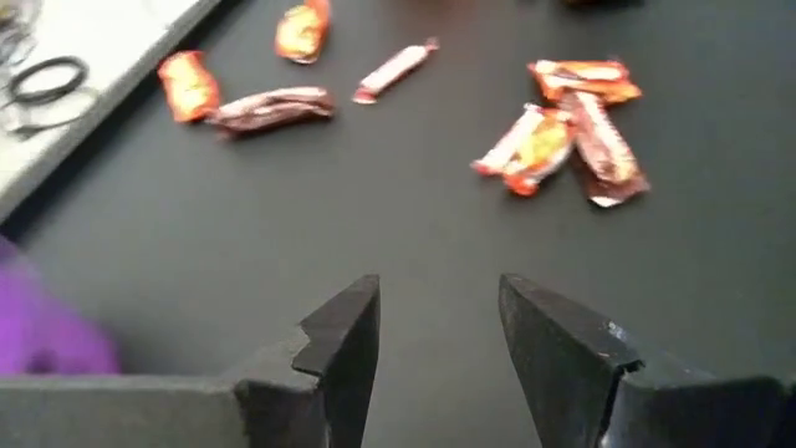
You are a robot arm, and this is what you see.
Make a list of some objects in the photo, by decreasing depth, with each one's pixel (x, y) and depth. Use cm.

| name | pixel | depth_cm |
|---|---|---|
| black hair tie | [77, 79] | 173.0 |
| orange candy wrapper | [301, 32] | 36.9 |
| orange candy wrapper | [192, 92] | 34.2 |
| brown candy bar | [266, 111] | 32.2 |
| orange candy wrapper | [610, 80] | 31.3 |
| orange candy wrapper | [540, 154] | 28.0 |
| brown candy bar | [612, 174] | 27.3 |
| purple object | [39, 334] | 18.2 |

